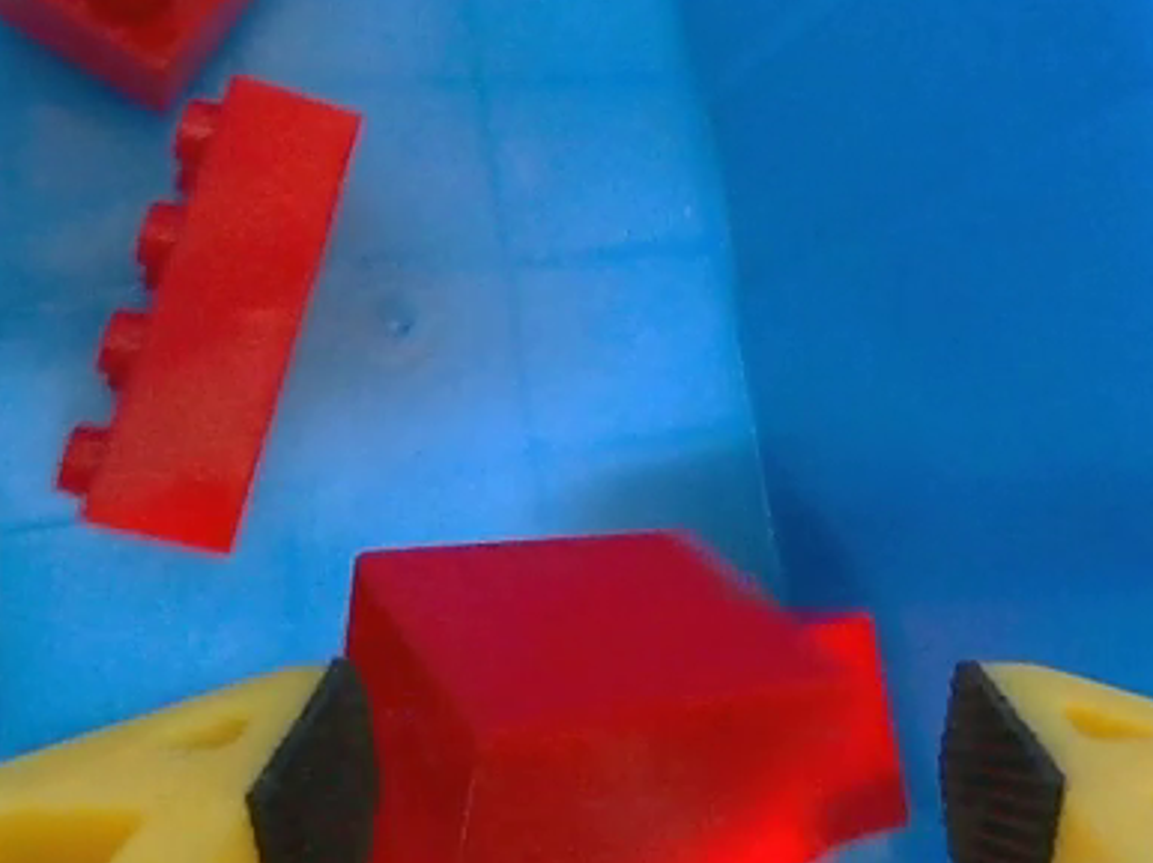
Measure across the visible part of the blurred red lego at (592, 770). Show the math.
Real size ≈ 4.4 cm
Edges: (380, 785), (896, 751)
Size in the image = √((896 - 380)² + (785 - 751)²) = 517 px
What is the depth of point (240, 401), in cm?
15.6
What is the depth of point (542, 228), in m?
0.21
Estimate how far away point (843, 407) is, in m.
0.19
